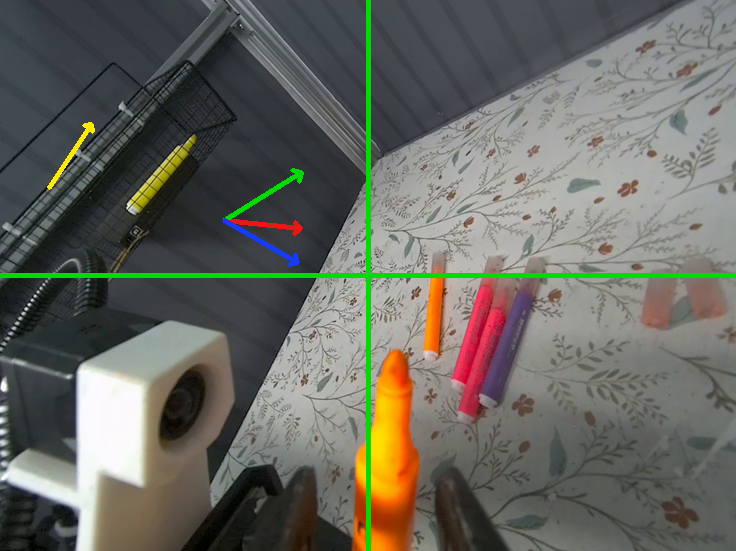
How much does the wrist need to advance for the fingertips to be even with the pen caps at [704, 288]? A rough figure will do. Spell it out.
fourteen centimetres
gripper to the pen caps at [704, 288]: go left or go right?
right
